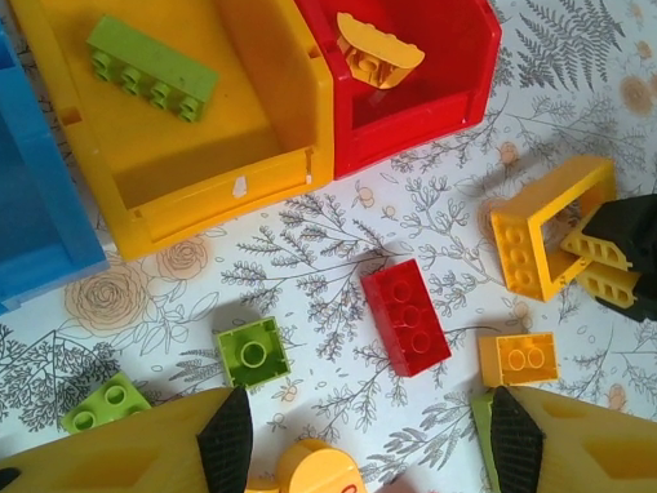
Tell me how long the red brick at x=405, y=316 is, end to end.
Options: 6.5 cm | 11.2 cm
6.5 cm
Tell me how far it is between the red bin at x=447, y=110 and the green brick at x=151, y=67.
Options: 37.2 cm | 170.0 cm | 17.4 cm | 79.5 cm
17.4 cm
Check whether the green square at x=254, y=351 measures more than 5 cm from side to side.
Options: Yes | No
No
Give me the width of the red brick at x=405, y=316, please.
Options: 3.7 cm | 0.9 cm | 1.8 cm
3.7 cm
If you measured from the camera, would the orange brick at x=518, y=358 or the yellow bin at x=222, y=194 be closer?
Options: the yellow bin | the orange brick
the yellow bin
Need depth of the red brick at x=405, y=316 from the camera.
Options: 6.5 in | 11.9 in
11.9 in
